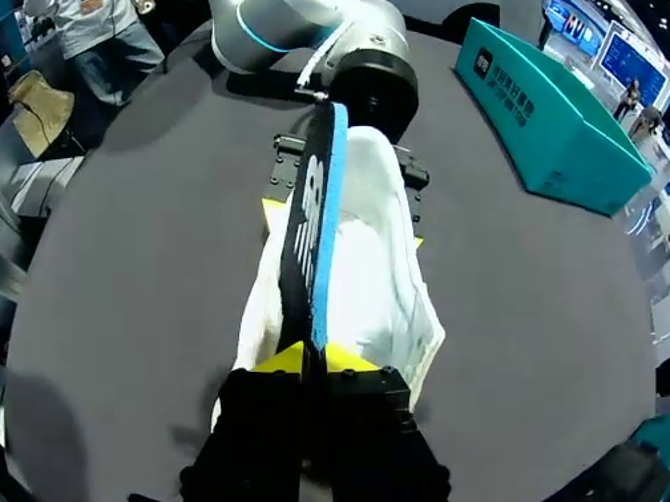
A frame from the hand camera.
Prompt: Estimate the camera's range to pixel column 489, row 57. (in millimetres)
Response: 360 millimetres.

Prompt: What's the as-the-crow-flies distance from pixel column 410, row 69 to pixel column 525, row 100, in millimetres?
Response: 271 millimetres.

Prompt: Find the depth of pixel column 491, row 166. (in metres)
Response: 0.335 metres.

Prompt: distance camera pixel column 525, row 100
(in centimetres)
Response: 29.7 centimetres.

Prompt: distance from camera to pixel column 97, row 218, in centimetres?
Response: 21.8 centimetres.

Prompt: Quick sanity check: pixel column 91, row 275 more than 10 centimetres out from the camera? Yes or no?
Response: Yes.

